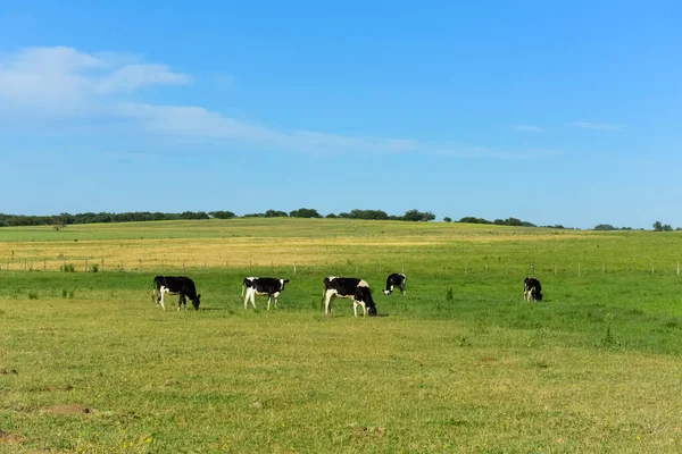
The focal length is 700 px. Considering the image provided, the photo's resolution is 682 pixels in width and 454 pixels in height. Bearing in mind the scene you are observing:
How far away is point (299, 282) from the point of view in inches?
1753

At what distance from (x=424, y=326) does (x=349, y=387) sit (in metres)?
10.5

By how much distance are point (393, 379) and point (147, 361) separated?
5566mm

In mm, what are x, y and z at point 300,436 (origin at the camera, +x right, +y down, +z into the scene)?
(-562, 2922, 9695)

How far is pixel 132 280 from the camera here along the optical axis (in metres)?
44.3

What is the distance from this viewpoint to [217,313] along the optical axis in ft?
86.9

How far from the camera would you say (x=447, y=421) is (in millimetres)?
10562

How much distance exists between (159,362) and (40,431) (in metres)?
5.91

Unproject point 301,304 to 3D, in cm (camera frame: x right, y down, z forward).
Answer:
(-172, 342, 3058)

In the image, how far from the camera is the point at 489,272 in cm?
5169

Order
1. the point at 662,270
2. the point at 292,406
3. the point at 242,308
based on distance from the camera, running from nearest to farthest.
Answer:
the point at 292,406, the point at 242,308, the point at 662,270

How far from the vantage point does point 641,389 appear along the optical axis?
516 inches

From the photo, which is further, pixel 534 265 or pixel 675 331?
pixel 534 265

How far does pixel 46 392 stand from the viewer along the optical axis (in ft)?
39.3

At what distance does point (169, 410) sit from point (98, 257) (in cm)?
6346

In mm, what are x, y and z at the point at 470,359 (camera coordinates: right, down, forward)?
(3088, 3170, 16656)

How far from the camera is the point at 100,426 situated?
32.4 ft

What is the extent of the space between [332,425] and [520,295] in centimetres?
2786

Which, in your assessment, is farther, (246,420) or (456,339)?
(456,339)

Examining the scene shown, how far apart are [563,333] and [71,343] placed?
14.5 metres

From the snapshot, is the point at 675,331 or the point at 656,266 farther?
the point at 656,266

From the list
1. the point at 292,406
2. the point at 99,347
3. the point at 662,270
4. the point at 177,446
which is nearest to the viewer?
the point at 177,446

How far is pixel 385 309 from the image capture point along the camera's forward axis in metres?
29.3
